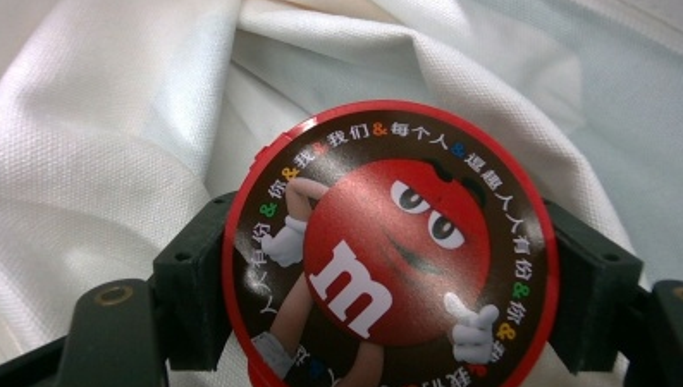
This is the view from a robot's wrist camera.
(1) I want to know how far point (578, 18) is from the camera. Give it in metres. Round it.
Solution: 0.11 m
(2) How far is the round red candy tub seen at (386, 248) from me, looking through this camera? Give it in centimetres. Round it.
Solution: 7 cm
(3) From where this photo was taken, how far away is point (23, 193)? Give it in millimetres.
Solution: 89 mm
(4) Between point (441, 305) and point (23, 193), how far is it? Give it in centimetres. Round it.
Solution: 10 cm
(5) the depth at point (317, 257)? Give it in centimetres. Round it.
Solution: 7 cm
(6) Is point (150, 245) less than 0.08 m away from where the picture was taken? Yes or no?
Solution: No
